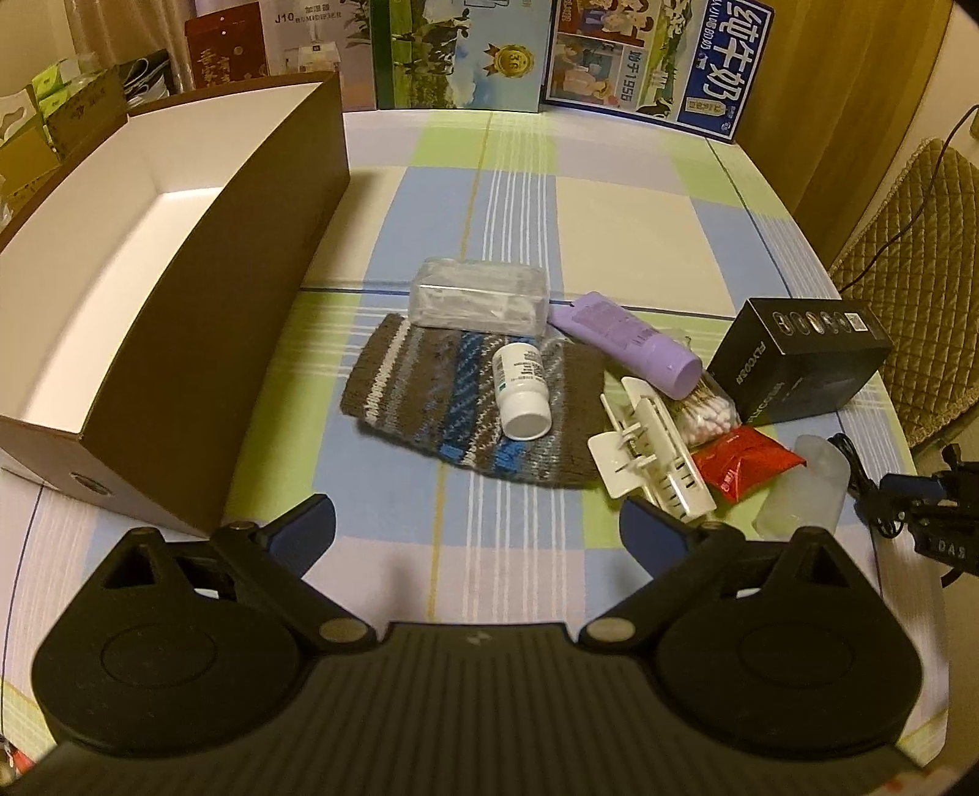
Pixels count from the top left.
Q: If the camera image is displayed rotated a half-turn, which side, right or left, would the striped knit hat be on relative to the purple tube?
A: right
Q: Split the photo with one vertical cut so the purple tube and the striped knit hat land in different parts: is the striped knit hat in the right or left part?
A: left
